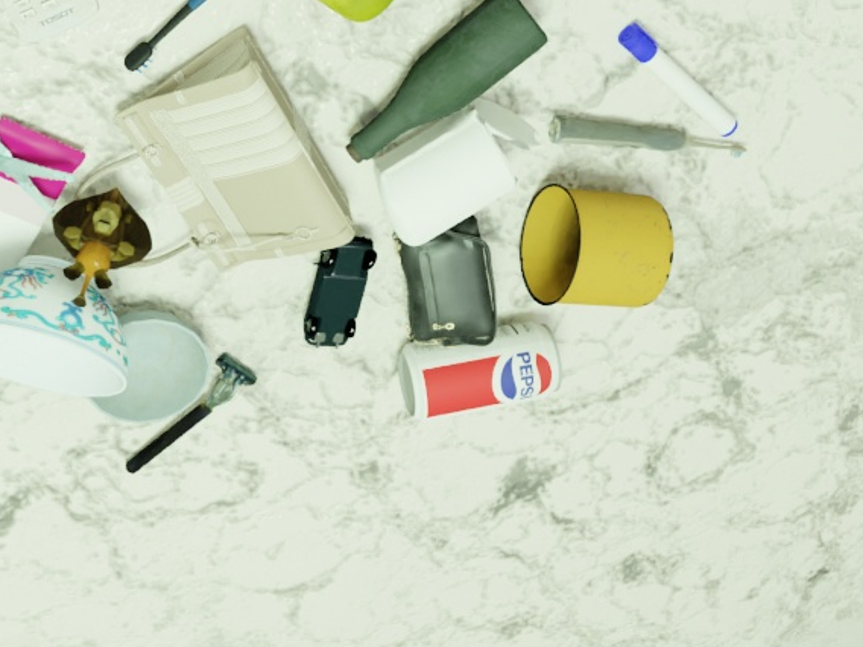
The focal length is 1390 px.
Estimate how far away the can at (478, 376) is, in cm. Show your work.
Edges: (400, 386), (559, 352)
Actual span across the view ≈ 14.3 cm
Span in pixels = √((559 - 400)² + (386 - 352)²) = 163 px
Depth = focal length × actual span / span in pixels = 1390 × 14.3 / 163 = 121.9 cm
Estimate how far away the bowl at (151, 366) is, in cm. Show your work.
Edges: (94, 399), (198, 398)
Actual span across the view ≈ 8.6 cm
Span in pixels = √((198 - 94)² + (399 - 398)²) = 104 px
Depth = focal length × actual span / span in pixels = 1390 × 8.6 / 104 = 114.9 cm
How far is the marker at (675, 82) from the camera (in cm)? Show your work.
Edges: (623, 28), (733, 134)
Actual span across the view ≈ 12.5 cm
Span in pixels = √((733 - 623)² + (134 - 28)²) = 153 px
Depth = focal length × actual span / span in pixels = 1390 × 12.5 / 153 = 113.6 cm
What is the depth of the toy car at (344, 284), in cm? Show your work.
Edges: (356, 235), (323, 346)
Actual span across the view ≈ 9.6 cm
Span in pixels = √((356 - 323)² + (346 - 235)²) = 116 px
Depth = focal length × actual span / span in pixels = 1390 × 9.6 / 116 = 115.0 cm
